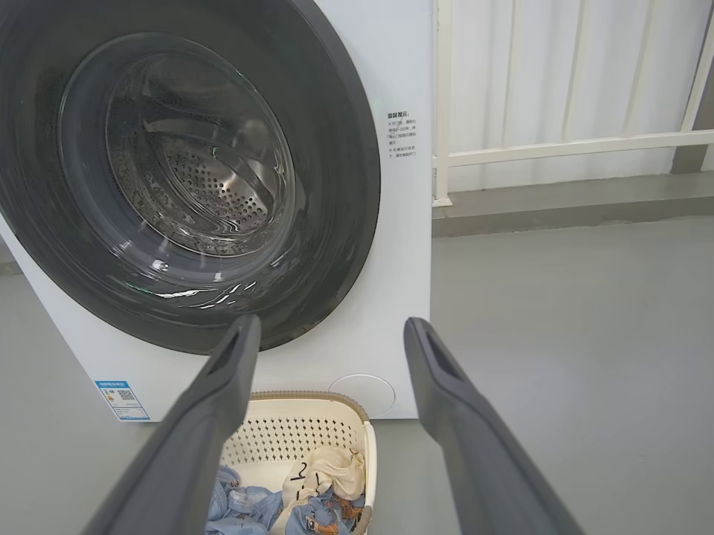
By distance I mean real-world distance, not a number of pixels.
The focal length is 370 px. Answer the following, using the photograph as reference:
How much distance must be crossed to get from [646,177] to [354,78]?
51.19 inches

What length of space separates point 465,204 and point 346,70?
0.96 metres

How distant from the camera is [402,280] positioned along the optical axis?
0.47 metres

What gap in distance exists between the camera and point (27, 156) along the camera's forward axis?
0.38 meters

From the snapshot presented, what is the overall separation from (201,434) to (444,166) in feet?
3.90

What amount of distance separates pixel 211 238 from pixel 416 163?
28.7 cm

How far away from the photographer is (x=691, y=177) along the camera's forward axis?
1.20 meters

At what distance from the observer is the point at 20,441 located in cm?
61.8

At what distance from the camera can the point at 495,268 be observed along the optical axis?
3.248 feet

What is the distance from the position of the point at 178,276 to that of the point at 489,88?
100.6cm

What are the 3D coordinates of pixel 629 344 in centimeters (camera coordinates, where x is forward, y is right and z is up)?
(71.6, 49.5, -14.1)

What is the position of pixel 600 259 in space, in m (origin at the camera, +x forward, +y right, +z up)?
(0.977, 0.604, 0.019)

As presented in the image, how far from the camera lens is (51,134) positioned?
37.5 centimetres

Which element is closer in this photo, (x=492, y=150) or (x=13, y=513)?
(x=13, y=513)

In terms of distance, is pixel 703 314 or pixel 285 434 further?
pixel 703 314

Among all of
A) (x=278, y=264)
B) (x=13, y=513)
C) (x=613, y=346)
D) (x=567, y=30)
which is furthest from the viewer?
(x=567, y=30)

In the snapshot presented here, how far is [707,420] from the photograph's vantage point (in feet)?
1.86

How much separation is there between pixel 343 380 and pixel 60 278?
0.41 metres

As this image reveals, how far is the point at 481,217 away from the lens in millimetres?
1148

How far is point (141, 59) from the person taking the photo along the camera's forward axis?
0.35 m

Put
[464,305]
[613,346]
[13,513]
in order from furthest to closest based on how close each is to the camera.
[464,305], [613,346], [13,513]

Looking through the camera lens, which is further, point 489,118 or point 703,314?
point 489,118

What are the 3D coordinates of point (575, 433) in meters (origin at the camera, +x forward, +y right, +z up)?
(0.568, 0.318, -0.244)
